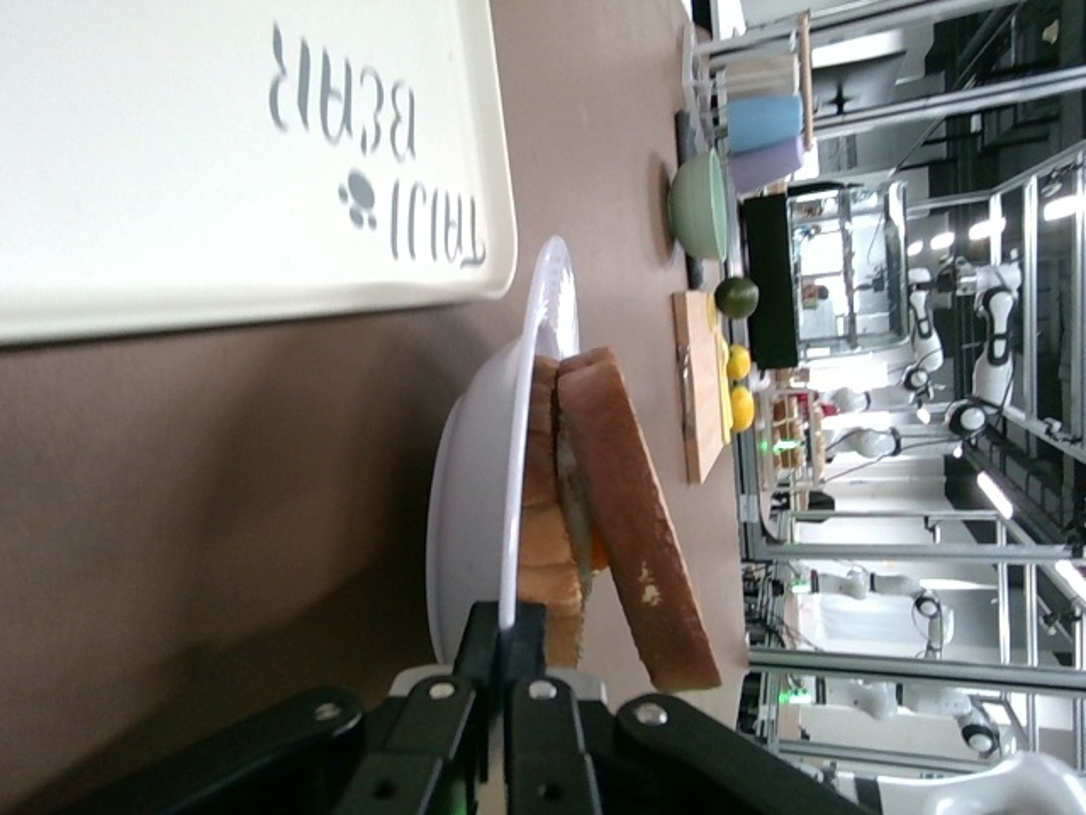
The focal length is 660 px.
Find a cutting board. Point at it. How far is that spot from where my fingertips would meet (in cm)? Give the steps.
Where the fingertips would meet: at (507, 663), depth ≈ 16.4 cm
Cutting board: at (703, 355), depth ≈ 88.0 cm
Ahead = object depth − fingertip depth = 88.0 − 16.4 = 71.6 cm
Right of the fingertips ≈ 21.8 cm
Down from the fingertips ≈ -14.2 cm
Straight-line distance = √(ahead² + right² + down²) = √(71.6² + 21.8² + (-14.2)²) = 76.2 cm
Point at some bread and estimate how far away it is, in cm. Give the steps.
Position in the image: (598, 416)
Edges: (576, 357), (690, 688)
Size in pixels = √((690 − 576)² + (688 − 357)²) = 350 px
Actual size ≈ 9.4 cm
Distance = focal length × actual size ÷ size in pixels = 660 × 9.4 ÷ 350 = 17.7 cm
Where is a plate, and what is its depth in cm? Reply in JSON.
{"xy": [472, 525], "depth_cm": 16.7}
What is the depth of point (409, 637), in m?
0.238
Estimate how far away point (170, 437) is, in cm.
15.4
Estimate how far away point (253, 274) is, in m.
0.177
